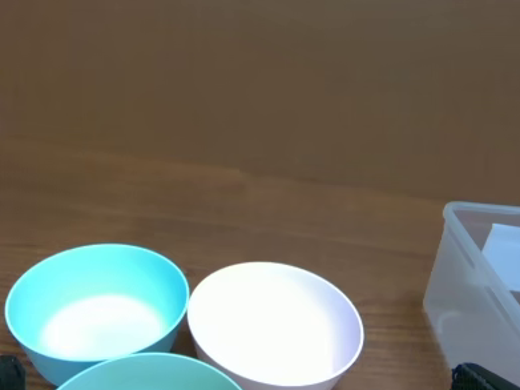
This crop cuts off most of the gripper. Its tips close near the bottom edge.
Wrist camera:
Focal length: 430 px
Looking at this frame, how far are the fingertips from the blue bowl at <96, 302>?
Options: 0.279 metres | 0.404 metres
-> 0.279 metres
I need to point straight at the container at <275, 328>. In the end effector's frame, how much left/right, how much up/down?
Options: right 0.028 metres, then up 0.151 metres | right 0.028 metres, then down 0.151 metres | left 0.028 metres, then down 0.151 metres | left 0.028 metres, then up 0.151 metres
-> right 0.028 metres, then down 0.151 metres
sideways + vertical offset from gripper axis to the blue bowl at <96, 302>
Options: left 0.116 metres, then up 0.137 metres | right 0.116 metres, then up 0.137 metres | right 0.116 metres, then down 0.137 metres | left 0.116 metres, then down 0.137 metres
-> left 0.116 metres, then down 0.137 metres
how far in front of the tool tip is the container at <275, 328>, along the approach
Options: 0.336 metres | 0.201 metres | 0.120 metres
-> 0.201 metres
